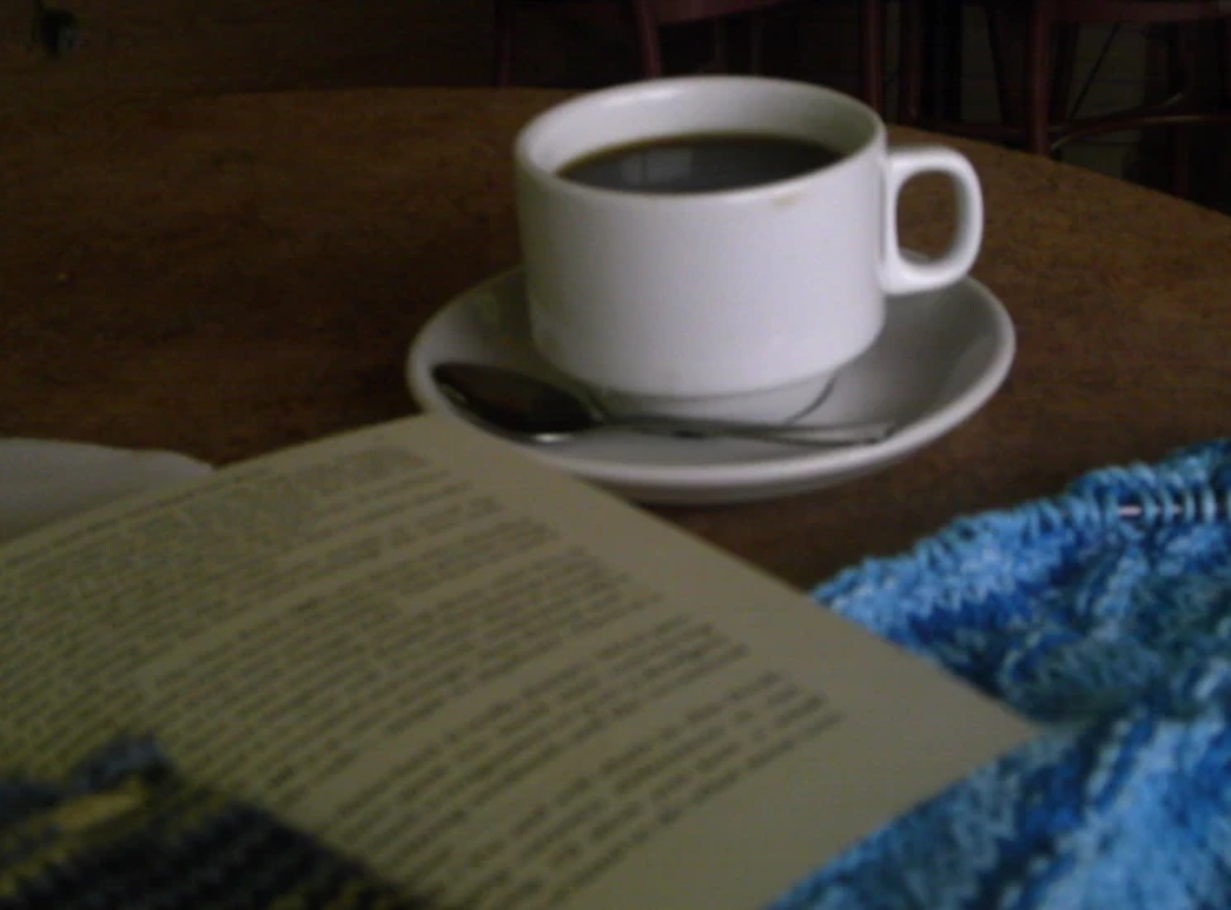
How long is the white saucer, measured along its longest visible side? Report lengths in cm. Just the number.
14.3

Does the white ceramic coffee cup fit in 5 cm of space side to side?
No.

